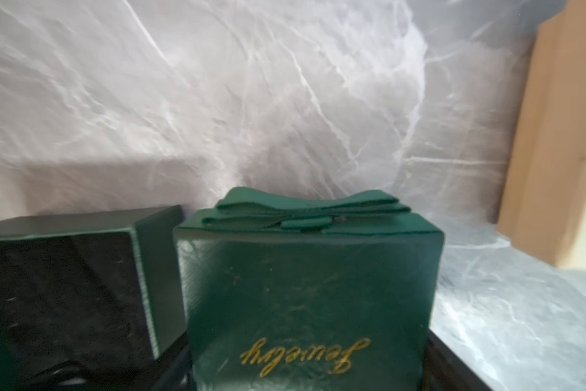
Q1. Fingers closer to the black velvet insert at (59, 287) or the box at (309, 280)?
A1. The box.

